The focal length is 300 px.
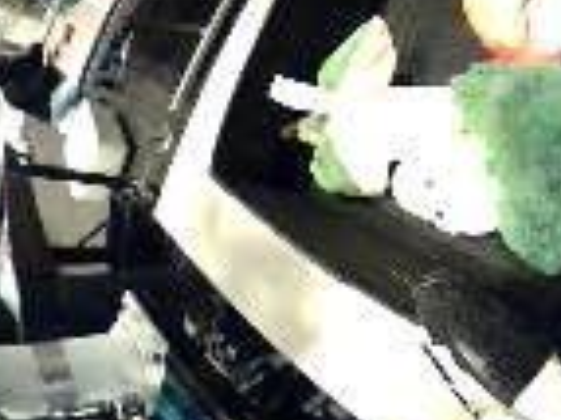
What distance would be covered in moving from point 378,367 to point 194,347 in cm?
27.8

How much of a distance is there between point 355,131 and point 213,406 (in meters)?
0.366

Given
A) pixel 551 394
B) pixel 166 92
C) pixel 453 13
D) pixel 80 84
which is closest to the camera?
pixel 551 394

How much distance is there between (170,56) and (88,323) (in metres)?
1.781

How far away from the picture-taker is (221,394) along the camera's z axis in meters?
0.361

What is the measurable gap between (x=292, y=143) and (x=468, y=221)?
0.175m

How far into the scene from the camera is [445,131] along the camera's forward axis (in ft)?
0.564

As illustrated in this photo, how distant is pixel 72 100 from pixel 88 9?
1141 mm

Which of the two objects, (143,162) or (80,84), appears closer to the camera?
(80,84)

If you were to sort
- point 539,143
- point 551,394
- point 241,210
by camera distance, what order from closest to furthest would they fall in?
point 539,143 → point 551,394 → point 241,210

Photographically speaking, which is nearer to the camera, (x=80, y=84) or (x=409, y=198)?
(x=409, y=198)

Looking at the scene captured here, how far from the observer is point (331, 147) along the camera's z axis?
236mm

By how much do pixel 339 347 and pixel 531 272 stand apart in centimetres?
20.9

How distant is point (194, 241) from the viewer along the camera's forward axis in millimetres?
457

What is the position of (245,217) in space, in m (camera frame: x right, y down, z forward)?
(-0.047, 0.011, 0.395)

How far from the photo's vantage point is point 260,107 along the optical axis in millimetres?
238

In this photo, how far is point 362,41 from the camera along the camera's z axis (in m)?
0.198

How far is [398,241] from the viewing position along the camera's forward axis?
0.254 metres

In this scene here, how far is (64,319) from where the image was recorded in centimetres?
53.1

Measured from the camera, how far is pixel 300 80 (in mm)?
253

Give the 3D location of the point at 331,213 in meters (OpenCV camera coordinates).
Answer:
(0.046, 0.004, 0.265)

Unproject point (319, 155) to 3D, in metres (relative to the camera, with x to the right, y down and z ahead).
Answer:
(0.034, -0.048, 0.256)
